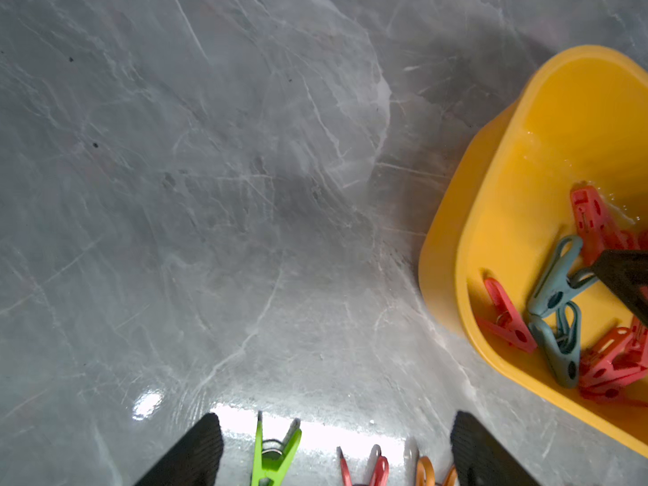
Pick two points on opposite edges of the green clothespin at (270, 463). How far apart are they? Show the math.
True size ≈ 2.0 cm
Opposite edges: (253, 461), (289, 466)
Apparent size = √((289 - 253)² + (466 - 461)²) = 36 px
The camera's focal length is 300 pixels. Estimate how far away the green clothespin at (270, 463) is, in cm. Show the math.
Depth = focal length × true size / apparent size = 300 × 2.0 / 36 = 16.7 cm
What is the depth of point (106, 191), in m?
0.164
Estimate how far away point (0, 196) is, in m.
0.154
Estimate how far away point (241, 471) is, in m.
0.179
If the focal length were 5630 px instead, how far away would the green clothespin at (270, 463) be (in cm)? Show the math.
Depth = focal length × true size / apparent size = 5630 × 2.0 / 36 = 312.8 cm
